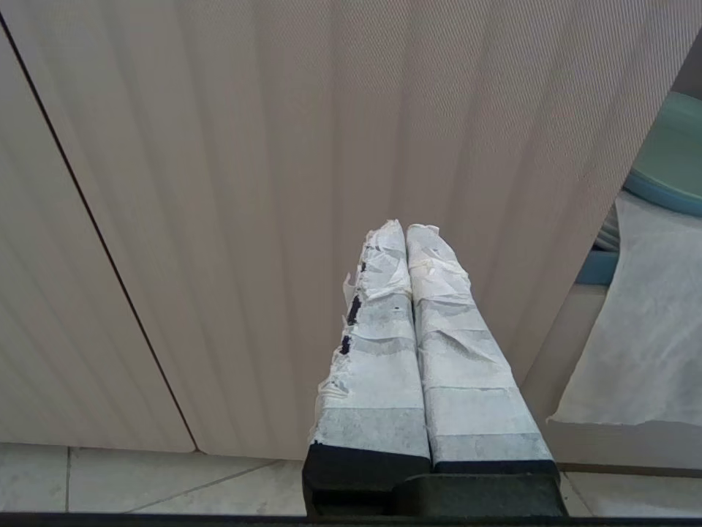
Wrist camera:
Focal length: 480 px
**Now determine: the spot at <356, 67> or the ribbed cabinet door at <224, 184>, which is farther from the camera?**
The ribbed cabinet door at <224, 184>

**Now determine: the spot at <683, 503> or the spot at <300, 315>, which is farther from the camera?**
The spot at <683, 503>

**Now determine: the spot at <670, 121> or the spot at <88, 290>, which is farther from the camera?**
The spot at <670, 121>

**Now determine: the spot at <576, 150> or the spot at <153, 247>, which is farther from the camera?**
The spot at <153, 247>

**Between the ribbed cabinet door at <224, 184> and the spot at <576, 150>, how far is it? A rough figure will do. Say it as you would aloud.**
Twenty-five centimetres

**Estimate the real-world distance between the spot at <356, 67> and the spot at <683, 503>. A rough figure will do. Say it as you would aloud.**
Seventy-five centimetres

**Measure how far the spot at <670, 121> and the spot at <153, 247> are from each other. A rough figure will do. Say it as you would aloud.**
Fifty-six centimetres

